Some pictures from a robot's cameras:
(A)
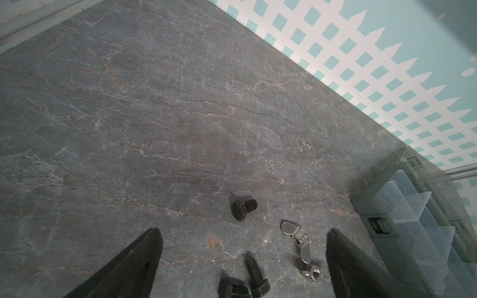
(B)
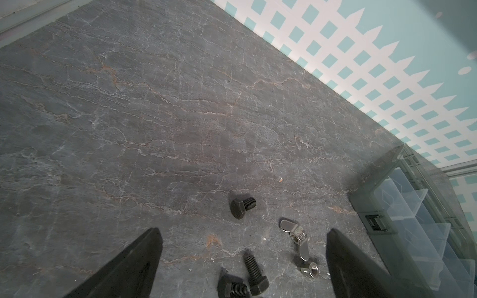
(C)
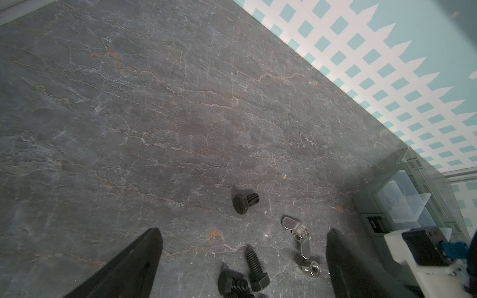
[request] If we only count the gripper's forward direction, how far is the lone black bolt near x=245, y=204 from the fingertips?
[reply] approximately 3.7 in
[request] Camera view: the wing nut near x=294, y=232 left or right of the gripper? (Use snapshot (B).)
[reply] right
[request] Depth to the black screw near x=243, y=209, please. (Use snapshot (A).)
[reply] approximately 8.4 in
